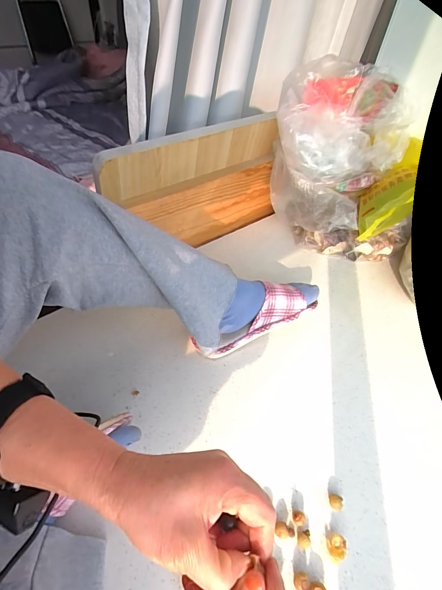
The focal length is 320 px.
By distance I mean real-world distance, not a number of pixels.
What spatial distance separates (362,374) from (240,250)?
37.9cm

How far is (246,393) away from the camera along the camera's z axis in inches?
21.02

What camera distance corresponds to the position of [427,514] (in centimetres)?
45.2

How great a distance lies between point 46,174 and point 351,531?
56.6 centimetres

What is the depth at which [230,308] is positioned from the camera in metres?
0.56

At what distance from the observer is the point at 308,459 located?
47.0cm

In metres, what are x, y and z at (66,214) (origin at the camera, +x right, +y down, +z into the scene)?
(-0.167, -0.087, 0.346)

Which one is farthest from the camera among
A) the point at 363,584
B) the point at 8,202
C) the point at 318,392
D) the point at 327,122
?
the point at 327,122

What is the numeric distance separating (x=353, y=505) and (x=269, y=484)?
115 mm

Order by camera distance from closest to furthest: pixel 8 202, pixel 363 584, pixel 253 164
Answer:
pixel 8 202 < pixel 363 584 < pixel 253 164

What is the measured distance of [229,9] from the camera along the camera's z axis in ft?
1.96

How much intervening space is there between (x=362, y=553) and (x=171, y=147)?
0.68 meters

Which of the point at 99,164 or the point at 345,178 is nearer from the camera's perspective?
the point at 99,164

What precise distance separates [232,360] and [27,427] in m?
0.38

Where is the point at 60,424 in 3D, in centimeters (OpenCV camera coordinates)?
(-12.1, 9.8, 24.3)

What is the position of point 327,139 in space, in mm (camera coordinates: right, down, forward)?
(217, -316, 653)

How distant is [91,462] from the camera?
0.735 feet

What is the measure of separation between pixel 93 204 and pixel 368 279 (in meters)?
0.62

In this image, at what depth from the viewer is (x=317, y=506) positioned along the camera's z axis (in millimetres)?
431

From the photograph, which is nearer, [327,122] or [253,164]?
[327,122]

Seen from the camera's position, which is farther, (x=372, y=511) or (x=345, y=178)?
(x=345, y=178)

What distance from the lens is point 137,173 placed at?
59.7 centimetres

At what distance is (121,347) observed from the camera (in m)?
0.57
